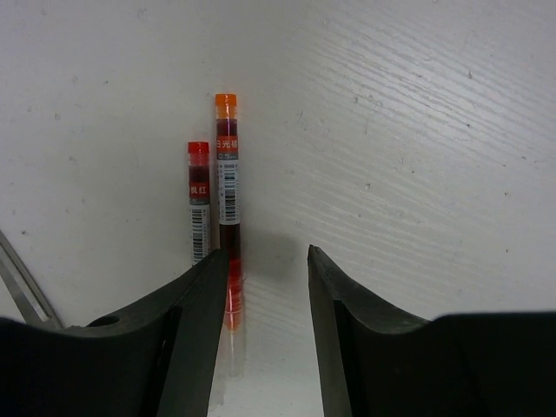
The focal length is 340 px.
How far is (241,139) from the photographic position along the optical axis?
157mm

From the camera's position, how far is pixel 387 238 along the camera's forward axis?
0.164 meters

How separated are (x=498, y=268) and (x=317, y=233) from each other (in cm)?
9.0

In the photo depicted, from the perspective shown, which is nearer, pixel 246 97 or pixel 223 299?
pixel 223 299

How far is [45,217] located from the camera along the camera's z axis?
169 millimetres

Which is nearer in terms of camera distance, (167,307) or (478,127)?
(167,307)

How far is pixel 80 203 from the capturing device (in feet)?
0.548

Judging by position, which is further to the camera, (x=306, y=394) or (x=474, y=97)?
(x=306, y=394)

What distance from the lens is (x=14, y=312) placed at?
0.595 feet

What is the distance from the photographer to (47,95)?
156 millimetres

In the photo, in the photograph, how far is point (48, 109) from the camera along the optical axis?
0.158m

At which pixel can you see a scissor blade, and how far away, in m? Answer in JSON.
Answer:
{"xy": [17, 281], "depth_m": 0.176}

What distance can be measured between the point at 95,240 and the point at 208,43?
4.32 inches

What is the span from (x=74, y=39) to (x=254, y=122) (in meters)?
0.088

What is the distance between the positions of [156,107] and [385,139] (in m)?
0.104

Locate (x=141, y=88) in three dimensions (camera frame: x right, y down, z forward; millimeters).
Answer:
(-62, -55, 154)

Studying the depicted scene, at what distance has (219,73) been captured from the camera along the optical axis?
0.495 ft

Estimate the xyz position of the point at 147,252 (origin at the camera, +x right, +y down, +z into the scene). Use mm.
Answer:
(-66, 21, 171)
